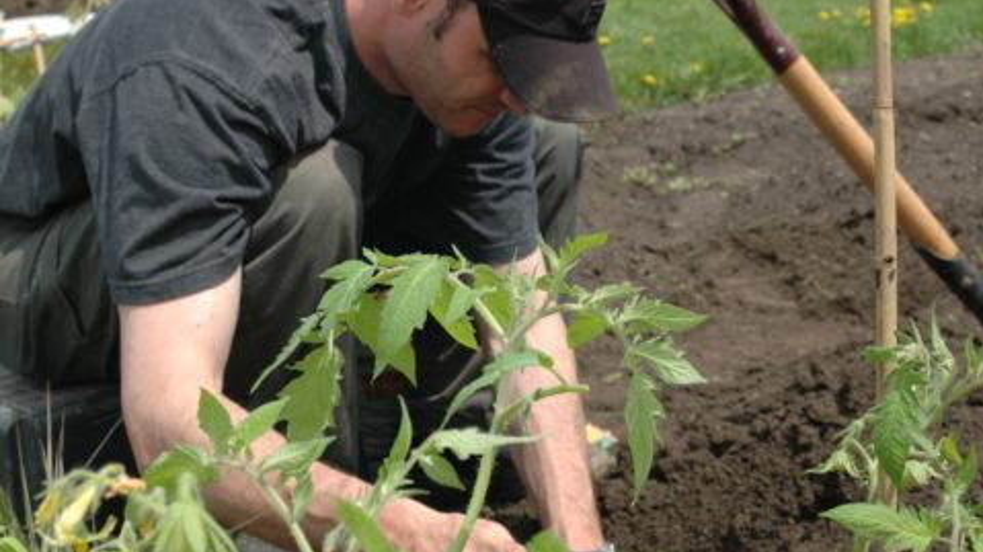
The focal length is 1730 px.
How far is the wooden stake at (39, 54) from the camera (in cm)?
406.1
